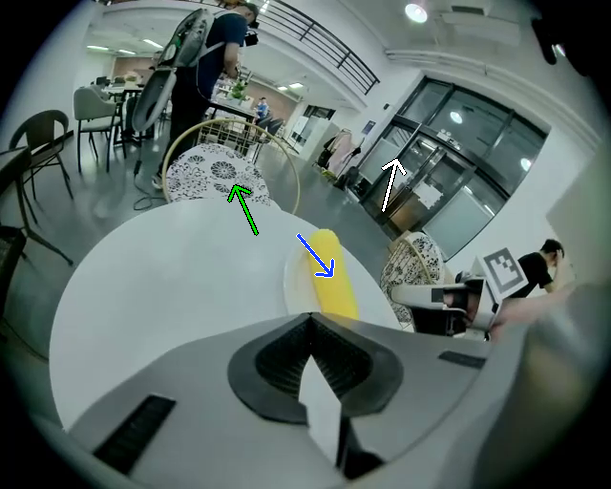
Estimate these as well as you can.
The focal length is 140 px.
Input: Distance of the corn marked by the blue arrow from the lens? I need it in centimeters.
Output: Looking through the camera, the corn marked by the blue arrow is about 19 cm away.
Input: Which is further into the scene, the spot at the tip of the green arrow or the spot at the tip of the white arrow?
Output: Of the spot at the tip of the green arrow and the spot at the tip of the white arrow, the more distant from the viewpoint is the spot at the tip of the white arrow.
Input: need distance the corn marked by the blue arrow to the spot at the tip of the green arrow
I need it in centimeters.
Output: The vector from the corn marked by the blue arrow to the spot at the tip of the green arrow has a length of 55 cm.
